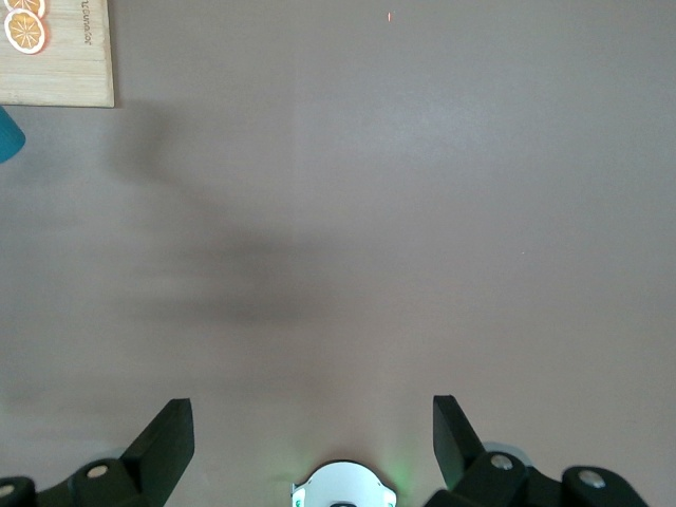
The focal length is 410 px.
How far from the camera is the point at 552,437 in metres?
0.717

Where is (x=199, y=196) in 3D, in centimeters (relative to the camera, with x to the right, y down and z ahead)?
(-22.6, -9.3, 65.0)

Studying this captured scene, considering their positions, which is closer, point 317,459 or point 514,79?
point 514,79

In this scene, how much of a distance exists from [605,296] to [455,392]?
0.294 meters

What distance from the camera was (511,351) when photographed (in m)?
0.688

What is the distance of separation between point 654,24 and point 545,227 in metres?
0.321

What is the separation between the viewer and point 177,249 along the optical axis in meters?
0.668

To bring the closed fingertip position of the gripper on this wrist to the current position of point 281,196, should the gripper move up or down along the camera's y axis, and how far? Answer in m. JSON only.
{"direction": "up", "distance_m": 0.152}

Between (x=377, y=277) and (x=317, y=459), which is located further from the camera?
(x=317, y=459)

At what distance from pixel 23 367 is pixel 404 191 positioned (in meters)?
0.727

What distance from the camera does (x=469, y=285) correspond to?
2.192 ft

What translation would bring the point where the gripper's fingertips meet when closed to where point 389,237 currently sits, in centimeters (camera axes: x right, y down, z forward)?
(8.8, -8.9, 49.2)

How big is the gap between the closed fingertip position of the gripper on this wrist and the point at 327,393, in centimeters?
57.7

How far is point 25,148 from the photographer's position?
64.1cm

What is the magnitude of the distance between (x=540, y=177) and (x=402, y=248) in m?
0.239

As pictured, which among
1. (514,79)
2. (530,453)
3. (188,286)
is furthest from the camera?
(530,453)

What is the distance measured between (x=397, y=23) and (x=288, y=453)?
0.735 m

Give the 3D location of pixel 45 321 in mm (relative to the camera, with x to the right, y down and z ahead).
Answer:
(-508, 115, 697)

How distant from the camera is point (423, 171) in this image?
635mm

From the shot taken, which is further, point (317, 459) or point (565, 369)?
point (317, 459)

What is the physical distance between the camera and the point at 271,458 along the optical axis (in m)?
0.740

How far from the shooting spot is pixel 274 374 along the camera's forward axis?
2.320 ft

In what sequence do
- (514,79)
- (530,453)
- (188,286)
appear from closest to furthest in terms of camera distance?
(514,79) → (188,286) → (530,453)

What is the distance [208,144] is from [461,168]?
1.293ft

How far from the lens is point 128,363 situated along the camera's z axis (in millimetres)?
710

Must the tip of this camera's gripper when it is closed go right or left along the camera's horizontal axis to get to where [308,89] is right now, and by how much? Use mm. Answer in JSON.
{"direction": "left", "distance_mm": 37}

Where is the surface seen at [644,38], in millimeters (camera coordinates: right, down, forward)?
(443, -315, 590)
